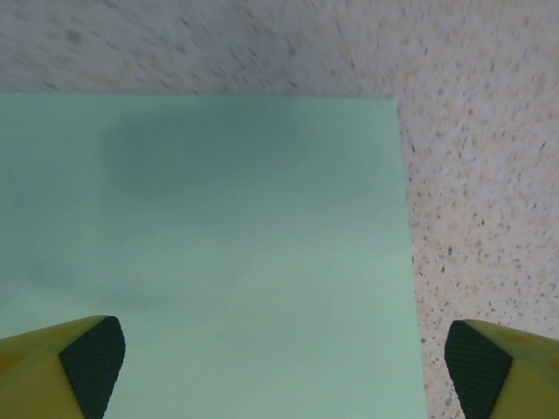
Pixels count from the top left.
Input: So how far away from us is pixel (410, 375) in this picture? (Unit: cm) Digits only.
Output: 18.1
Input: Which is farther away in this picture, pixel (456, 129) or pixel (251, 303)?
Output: pixel (456, 129)
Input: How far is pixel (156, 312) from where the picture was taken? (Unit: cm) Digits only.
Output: 14.3
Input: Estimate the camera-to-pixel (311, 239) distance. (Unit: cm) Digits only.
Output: 16.6
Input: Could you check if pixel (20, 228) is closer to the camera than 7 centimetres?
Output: no
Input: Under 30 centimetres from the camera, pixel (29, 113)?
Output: yes
